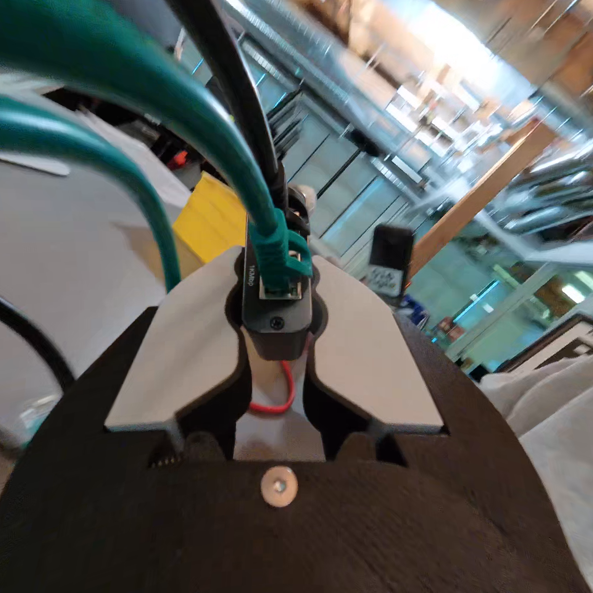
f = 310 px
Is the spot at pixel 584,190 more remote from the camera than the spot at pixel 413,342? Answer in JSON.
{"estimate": true}
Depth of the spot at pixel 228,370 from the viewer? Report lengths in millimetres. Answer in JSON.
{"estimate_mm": 75}
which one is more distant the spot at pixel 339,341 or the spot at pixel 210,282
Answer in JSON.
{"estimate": "spot at pixel 210,282"}
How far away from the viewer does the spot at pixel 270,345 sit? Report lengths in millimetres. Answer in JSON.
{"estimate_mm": 106}
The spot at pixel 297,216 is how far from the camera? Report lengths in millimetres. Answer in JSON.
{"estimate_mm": 107}
